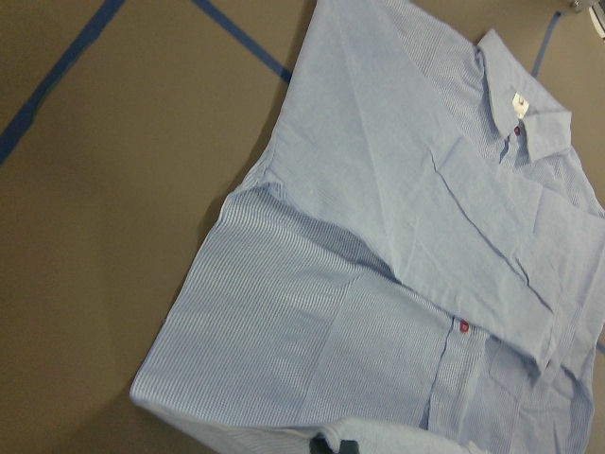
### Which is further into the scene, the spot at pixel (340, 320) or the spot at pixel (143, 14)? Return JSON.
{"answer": "spot at pixel (340, 320)"}

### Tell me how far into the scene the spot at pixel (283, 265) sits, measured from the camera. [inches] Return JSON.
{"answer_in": 13.9}

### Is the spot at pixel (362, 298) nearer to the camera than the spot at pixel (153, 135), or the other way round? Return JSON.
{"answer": "spot at pixel (153, 135)"}

